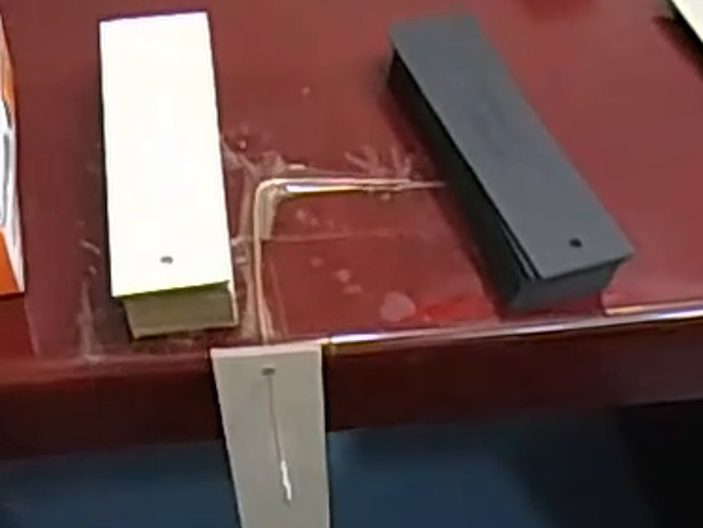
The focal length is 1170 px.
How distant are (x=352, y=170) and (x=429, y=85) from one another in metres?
0.040

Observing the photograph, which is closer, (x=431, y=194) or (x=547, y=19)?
(x=431, y=194)

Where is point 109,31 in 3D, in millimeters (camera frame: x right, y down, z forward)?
(-84, -82, 405)

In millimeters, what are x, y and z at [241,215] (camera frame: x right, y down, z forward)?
(-37, -16, 386)

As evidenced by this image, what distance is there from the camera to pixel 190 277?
33.6 cm

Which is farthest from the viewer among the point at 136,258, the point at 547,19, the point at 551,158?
the point at 547,19

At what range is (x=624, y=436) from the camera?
1110 millimetres

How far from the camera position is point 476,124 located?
0.395m

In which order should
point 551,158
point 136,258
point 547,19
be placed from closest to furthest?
point 136,258 → point 551,158 → point 547,19

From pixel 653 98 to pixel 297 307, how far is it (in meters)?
0.274

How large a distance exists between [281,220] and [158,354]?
2.57 inches

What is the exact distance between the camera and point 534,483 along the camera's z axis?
3.672 ft

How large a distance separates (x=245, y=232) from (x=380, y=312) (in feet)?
0.176

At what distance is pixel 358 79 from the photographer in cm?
43.3

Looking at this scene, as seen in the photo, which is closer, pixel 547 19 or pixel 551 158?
pixel 551 158

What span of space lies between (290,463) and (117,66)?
147 millimetres

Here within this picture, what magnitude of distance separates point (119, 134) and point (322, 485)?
0.137 m

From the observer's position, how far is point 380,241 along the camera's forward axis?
383mm

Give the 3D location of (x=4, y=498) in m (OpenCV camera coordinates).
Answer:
(-0.331, 0.224, 1.088)

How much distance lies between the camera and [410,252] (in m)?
0.379

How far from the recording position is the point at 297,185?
39.5 centimetres

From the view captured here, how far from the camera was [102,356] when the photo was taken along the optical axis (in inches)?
13.64
